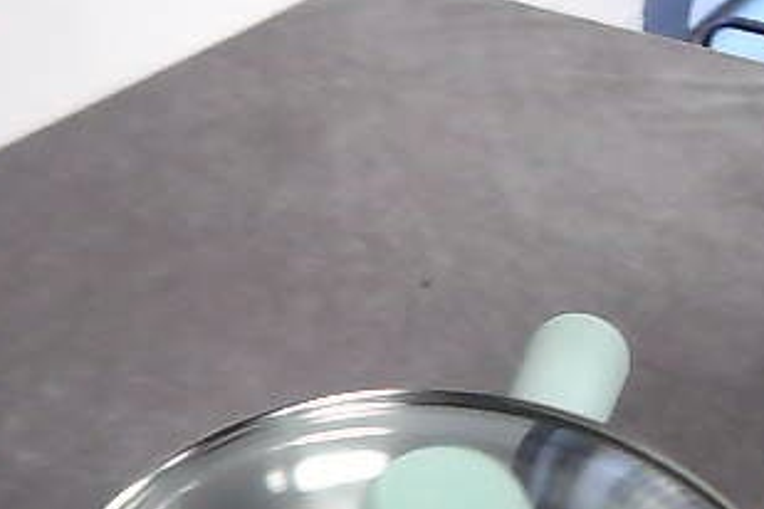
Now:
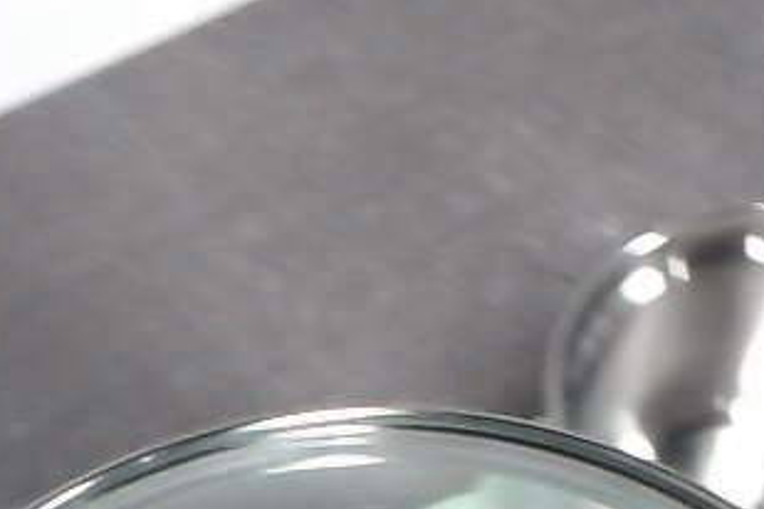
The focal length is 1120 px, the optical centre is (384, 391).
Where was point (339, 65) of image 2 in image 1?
out of view
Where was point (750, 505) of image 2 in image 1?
out of view
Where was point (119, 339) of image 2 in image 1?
out of view
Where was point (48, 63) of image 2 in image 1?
out of view
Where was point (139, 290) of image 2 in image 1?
out of view
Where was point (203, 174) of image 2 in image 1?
out of view
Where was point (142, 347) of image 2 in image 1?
out of view
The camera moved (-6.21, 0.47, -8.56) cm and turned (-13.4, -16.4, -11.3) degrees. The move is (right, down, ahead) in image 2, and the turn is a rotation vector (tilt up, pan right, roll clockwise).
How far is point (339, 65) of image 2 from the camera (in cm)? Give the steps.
In image 1: out of view, so can't triangulate
Estimated depth ≈ 63.2 cm
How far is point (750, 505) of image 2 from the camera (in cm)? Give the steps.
In image 1: out of view, so can't triangulate
Estimated depth ≈ 37.6 cm
